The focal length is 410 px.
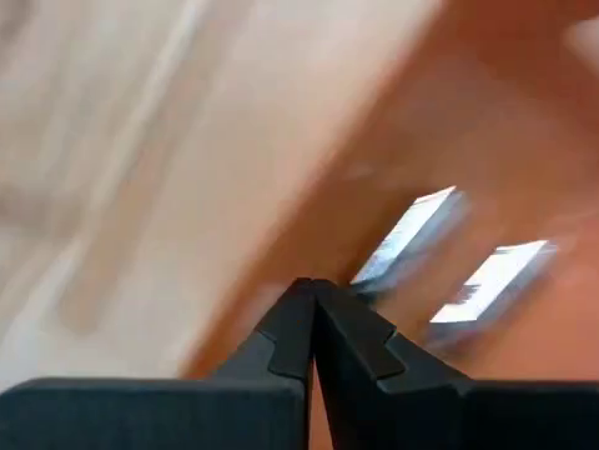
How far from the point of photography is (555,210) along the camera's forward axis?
0.550 feet

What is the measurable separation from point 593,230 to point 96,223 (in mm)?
196

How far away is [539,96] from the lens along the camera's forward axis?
0.16 m

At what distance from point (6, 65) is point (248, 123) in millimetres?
79

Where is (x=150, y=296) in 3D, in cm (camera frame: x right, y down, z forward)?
(-5.5, 2.6, 14.6)

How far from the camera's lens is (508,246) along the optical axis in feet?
0.55

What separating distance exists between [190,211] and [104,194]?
0.03m

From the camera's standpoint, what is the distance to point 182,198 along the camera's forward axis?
0.464 ft

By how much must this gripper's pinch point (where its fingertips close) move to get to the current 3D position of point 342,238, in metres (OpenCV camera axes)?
(0.012, -0.015, 0.045)

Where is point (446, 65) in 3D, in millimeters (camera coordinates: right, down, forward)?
(53, -58, 149)

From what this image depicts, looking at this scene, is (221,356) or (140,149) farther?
(221,356)

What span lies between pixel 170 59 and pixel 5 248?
3.39 inches

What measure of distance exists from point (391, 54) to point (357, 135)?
30 mm

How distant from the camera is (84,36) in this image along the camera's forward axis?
0.13 m

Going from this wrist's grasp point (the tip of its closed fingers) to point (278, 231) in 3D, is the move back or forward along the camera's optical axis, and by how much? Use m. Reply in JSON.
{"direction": "forward", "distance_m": 0.040}

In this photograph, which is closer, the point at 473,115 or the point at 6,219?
the point at 6,219

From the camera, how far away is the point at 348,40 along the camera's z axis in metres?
0.14

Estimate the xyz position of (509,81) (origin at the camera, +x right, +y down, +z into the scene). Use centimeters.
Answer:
(7.8, -5.3, 15.4)

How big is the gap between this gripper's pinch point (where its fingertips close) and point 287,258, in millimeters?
44

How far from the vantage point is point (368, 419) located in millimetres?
63

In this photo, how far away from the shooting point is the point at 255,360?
0.06 meters

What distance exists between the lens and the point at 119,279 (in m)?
0.14

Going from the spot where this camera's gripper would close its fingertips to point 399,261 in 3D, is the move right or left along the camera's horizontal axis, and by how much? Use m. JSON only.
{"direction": "right", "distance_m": 0.035}

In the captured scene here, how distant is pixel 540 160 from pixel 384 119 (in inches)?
2.61
